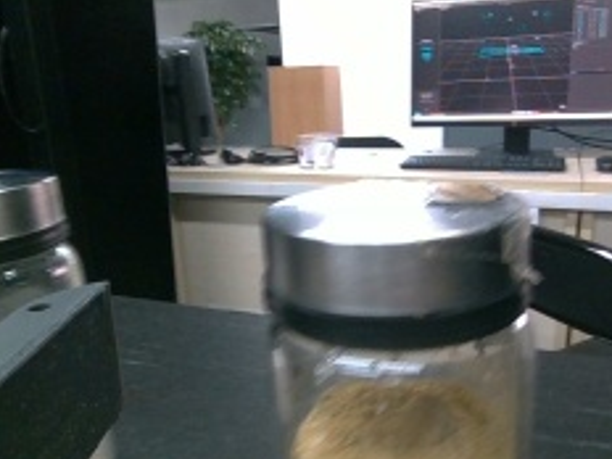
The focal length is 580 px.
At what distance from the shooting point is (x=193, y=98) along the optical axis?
2.125 metres

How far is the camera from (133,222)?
1.516 metres

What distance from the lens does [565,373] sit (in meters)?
0.245

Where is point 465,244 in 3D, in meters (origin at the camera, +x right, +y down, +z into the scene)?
(0.027, 0.002, 0.094)

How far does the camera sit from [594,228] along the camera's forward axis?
130.5cm

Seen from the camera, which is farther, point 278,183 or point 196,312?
point 278,183

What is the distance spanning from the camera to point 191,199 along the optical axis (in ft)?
5.814

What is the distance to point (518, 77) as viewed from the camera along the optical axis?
1615mm

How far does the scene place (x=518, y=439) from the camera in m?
0.108

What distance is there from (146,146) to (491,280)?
1.447 m

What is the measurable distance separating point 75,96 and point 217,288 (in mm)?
691

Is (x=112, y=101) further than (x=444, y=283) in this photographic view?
Yes

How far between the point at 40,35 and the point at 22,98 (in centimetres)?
15.9

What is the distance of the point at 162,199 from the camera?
1490 millimetres

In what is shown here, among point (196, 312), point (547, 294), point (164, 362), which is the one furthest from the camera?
point (547, 294)

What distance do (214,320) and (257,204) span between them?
1355 mm

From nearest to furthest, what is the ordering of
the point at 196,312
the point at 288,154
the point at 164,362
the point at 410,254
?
the point at 410,254
the point at 164,362
the point at 196,312
the point at 288,154

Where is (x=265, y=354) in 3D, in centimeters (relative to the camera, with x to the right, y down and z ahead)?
(-2.0, 6.3, 28.6)

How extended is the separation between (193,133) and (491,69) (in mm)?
1066

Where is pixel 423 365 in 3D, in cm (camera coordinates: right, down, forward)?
(2.0, 2.3, 9.6)

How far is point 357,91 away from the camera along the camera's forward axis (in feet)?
13.640

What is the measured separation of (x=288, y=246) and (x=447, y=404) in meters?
0.039

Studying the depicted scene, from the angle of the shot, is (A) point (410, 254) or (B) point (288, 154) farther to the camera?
(B) point (288, 154)
